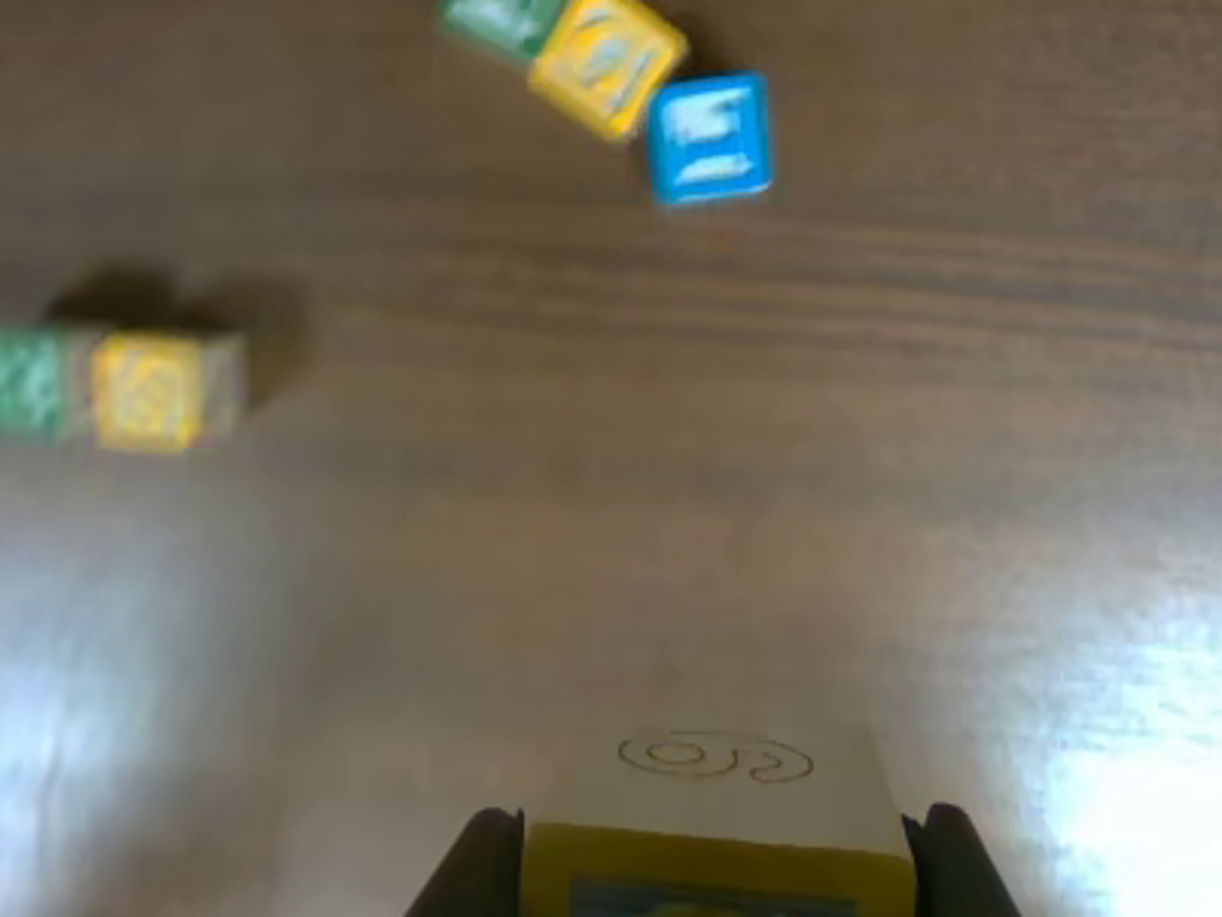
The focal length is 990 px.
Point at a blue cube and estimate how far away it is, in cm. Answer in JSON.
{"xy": [708, 111], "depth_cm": 26.3}
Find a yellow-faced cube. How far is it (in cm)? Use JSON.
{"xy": [614, 50], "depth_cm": 26.1}
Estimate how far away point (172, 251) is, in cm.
31.9
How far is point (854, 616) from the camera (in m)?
0.336
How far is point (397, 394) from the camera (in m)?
0.327
